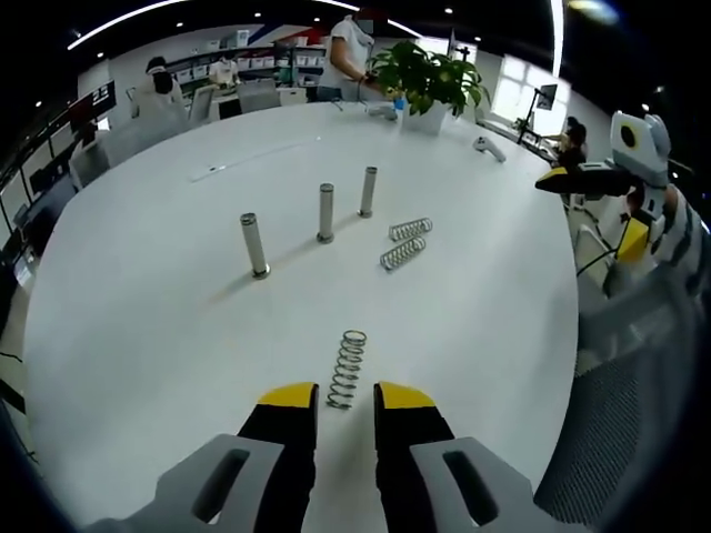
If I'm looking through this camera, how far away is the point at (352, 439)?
115 mm
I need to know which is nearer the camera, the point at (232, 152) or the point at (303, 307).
The point at (303, 307)
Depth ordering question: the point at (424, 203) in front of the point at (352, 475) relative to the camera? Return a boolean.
False
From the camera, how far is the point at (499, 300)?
196 mm
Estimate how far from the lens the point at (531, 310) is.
191 mm
